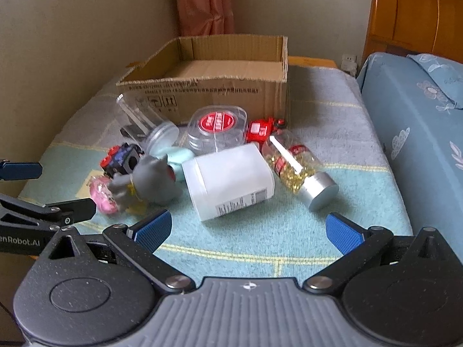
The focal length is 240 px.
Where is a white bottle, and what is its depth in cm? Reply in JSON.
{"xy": [228, 181], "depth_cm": 22.7}
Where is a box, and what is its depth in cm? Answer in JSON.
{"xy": [260, 89], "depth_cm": 30.2}
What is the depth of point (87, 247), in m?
0.067
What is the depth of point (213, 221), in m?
0.242
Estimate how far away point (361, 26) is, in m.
1.063
